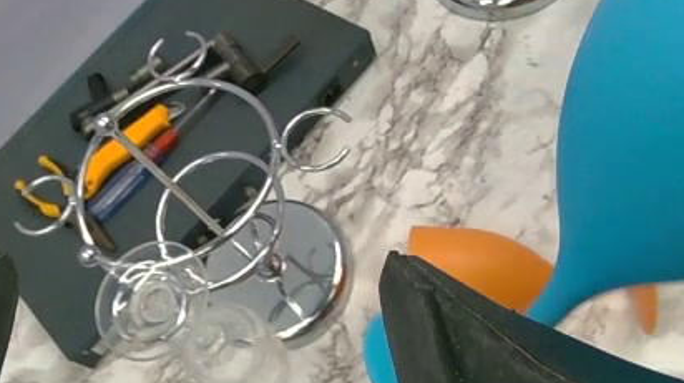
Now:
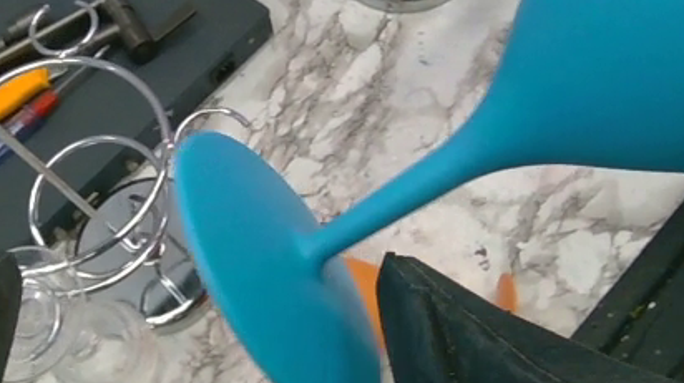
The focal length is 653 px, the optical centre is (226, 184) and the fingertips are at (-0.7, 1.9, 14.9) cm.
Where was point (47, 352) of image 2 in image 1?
[175, 337]
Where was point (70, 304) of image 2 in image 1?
[197, 297]
